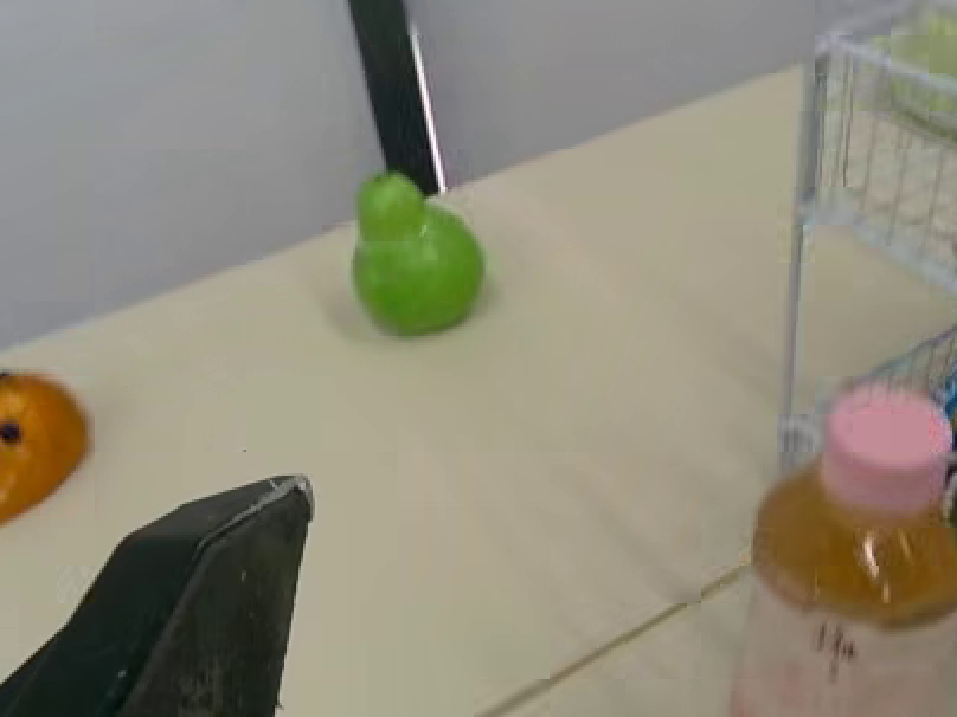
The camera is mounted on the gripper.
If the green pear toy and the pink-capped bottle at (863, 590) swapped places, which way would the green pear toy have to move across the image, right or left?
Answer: right
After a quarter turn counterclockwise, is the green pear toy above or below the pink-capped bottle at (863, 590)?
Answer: below
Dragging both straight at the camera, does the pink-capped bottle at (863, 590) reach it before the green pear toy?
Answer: yes
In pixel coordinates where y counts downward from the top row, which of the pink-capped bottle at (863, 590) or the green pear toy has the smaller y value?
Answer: the green pear toy
